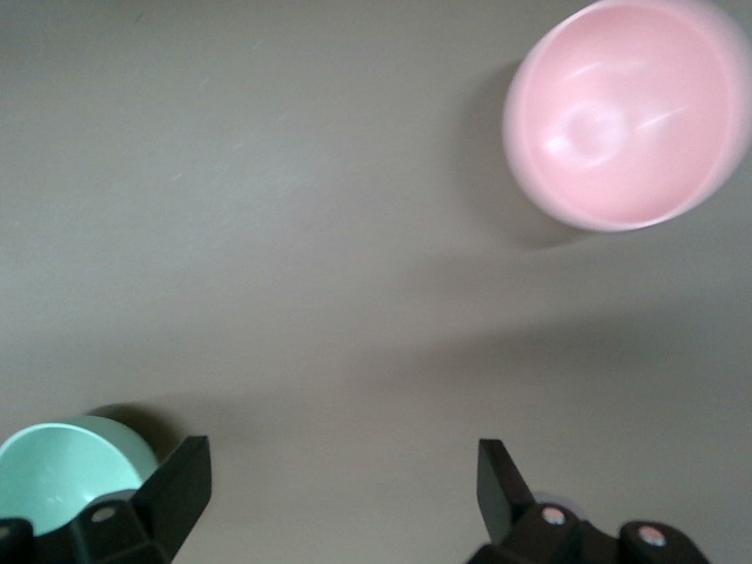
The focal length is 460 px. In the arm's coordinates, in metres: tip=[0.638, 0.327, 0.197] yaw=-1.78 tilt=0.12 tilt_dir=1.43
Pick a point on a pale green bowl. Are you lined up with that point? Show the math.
Pale green bowl: at (59, 464)
Going straight down, the gripper lands at: (394, 326)
Gap right in the image ≈ -0.303 m
Gap up in the image ≈ -0.129 m
Image right, in the arm's axes = (cos(yaw), sin(yaw)) = (cos(-1.78), sin(-1.78)) = (-0.208, -0.978)
Image up, in the arm's axes = (-sin(yaw), cos(yaw)) = (0.978, -0.208)
Move = gap right × image right + gap up × image up = -0.303 × (-0.208, -0.978) + (-0.129) × (0.978, -0.208) = (-0.063, 0.323) m
New position = tip + move = (0.638, 0.327) + (-0.063, 0.323) = (0.575, 0.650) m
Length of the move = √((-0.063)² + 0.323²) = 0.329 m
Lined up (within 0.02 m)? 0.329 ≥ 0.02, so no
